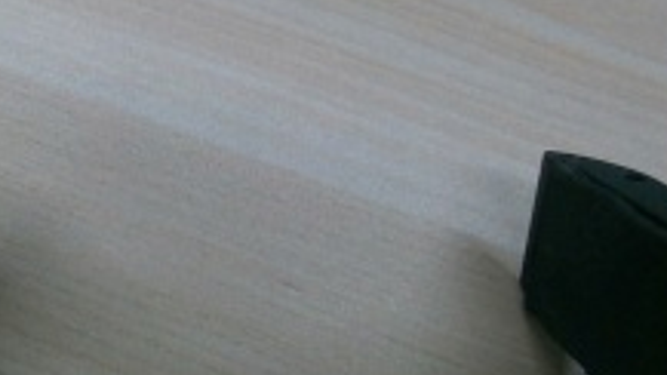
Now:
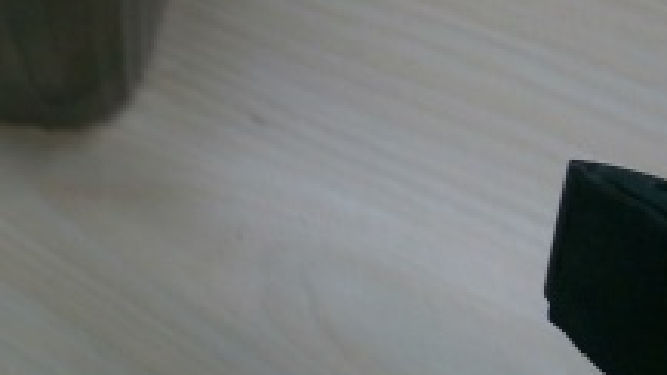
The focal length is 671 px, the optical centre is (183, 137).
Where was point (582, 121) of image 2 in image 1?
out of view
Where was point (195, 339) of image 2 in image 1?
out of view
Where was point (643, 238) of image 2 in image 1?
on the gripper
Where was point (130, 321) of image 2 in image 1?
out of view
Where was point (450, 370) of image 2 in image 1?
out of view
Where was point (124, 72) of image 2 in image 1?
out of view
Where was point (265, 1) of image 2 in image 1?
out of view
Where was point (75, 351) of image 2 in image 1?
out of view
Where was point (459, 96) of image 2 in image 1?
out of view
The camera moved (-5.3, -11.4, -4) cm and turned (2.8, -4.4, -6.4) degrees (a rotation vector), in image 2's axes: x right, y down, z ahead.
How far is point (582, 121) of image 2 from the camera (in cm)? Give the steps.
Match in image 1: out of view, so can't triangulate
Depth by eye ≈ 22.5 cm
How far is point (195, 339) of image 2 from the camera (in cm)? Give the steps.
Match in image 1: out of view, so can't triangulate
Depth by eye ≈ 19.1 cm
